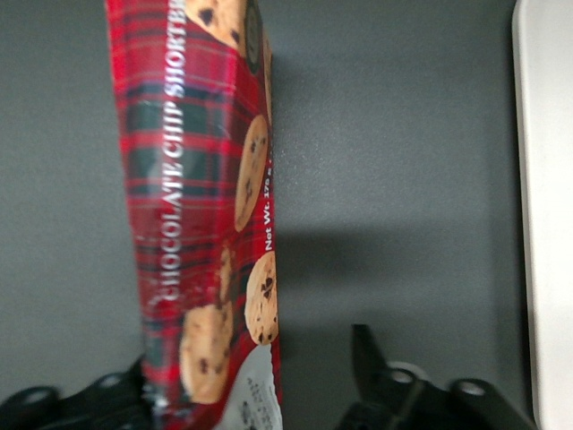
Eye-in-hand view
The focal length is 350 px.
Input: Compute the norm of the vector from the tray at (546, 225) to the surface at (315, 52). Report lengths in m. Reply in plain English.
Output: The estimated distance from the surface at (315, 52) to the tray at (546, 225) is 0.153 m.
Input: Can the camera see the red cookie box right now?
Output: Yes.
